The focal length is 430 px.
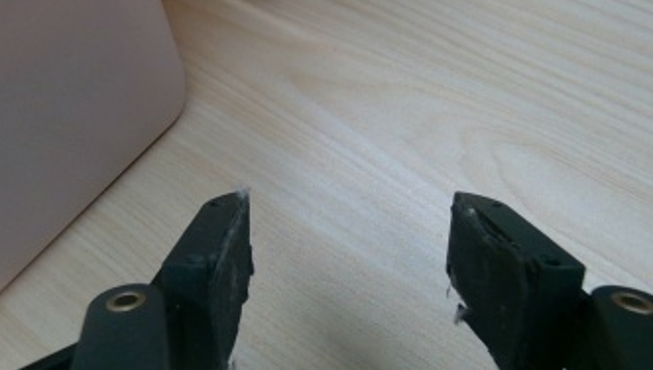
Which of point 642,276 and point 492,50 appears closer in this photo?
point 642,276

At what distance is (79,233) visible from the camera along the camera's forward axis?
14.8 cm

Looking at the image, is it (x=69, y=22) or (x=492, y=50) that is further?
(x=492, y=50)

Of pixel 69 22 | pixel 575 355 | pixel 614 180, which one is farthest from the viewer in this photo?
pixel 614 180

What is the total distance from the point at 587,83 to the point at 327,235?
5.25 inches

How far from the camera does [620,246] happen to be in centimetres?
15.4

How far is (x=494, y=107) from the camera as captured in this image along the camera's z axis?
18.1cm

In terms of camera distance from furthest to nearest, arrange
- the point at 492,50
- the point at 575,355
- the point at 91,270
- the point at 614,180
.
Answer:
the point at 492,50
the point at 614,180
the point at 91,270
the point at 575,355

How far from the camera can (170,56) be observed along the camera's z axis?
0.493 ft

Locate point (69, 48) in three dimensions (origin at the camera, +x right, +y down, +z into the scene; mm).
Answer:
(-70, -37, 114)

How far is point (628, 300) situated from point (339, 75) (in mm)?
141

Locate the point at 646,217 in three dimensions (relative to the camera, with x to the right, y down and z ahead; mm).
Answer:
(117, 12, 160)

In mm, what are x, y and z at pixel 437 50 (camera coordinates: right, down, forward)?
(50, -60, 195)

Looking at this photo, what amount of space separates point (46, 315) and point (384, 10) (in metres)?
0.187

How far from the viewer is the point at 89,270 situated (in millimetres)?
142

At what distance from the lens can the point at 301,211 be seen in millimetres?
156

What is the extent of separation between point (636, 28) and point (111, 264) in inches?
9.79

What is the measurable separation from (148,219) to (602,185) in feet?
0.559

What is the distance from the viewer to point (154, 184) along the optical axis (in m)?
0.159

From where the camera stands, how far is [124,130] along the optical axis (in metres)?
0.148

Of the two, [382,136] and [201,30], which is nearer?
[382,136]

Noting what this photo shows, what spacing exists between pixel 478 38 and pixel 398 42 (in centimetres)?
3.7

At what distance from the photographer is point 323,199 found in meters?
0.158
